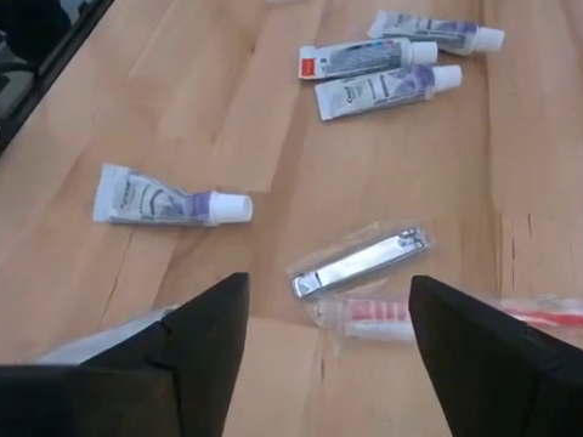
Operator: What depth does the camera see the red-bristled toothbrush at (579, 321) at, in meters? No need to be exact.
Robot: 0.20
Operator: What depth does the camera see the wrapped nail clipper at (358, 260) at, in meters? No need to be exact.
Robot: 0.21
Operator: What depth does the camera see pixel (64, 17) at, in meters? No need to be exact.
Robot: 0.35
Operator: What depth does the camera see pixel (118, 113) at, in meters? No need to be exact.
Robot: 0.29
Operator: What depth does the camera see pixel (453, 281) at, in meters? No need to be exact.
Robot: 0.22
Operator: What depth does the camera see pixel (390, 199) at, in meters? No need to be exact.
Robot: 0.24
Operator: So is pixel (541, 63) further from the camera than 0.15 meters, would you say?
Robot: Yes.
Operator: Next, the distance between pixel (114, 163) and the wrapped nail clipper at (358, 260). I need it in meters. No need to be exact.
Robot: 0.18
